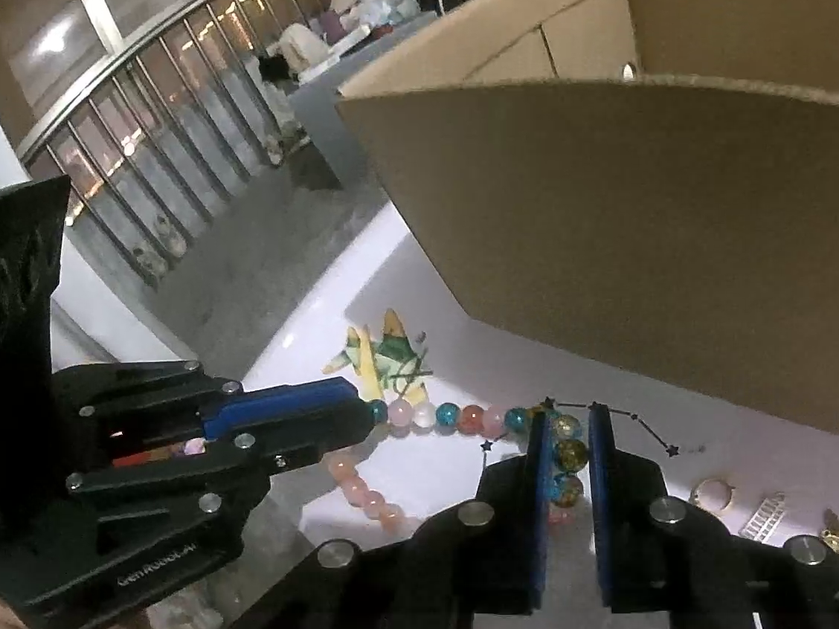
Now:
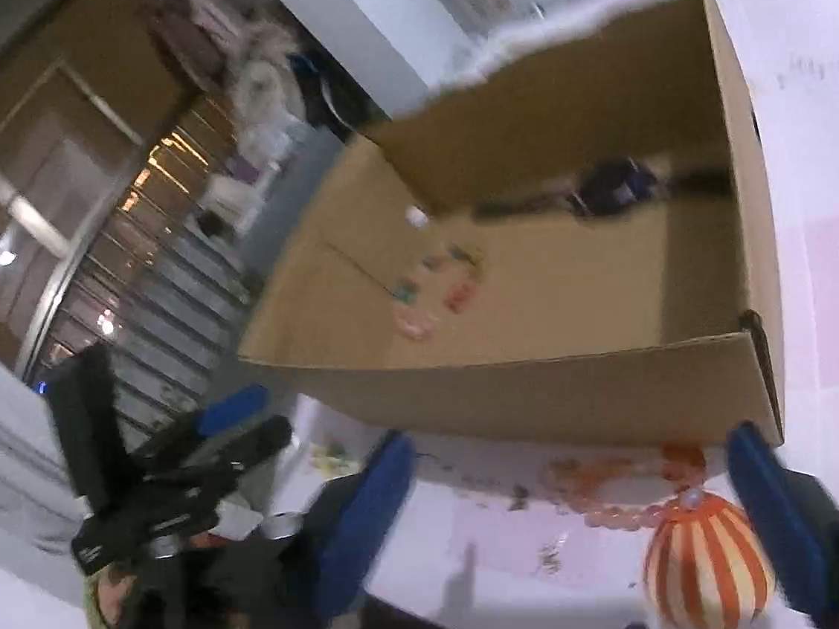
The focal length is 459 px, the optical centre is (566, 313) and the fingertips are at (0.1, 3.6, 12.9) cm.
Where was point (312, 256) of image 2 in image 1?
[512, 17]
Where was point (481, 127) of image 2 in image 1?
out of view
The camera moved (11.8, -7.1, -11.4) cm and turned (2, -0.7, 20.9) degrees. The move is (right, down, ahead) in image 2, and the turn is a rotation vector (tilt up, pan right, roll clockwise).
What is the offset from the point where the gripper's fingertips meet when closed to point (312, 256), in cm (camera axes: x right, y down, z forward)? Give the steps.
Same point in image 1: (512, 17)
Lens distortion: too large to triangulate
Depth by eye ≈ 29.8 cm
Right of the camera ≈ -18.6 cm
Down from the camera ≈ -4.2 cm
Offset = (right, down, depth) − fingertips = (-18.6, -4.2, 29.8) − (0.1, 3.6, 12.9) = (-18.7, -7.8, 16.9) cm
Between the fingers? no
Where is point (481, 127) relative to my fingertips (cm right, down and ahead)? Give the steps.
Same point in image 1: out of view, so can't triangulate
Depth by eye ≈ 30.5 cm
Right of the camera ≈ -6.0 cm
Down from the camera ≈ -13.3 cm
Offset = (right, down, depth) − fingertips = (-6.0, -13.3, 30.5) − (0.1, 3.6, 12.9) = (-6.1, -16.9, 17.6) cm
Between the fingers? no
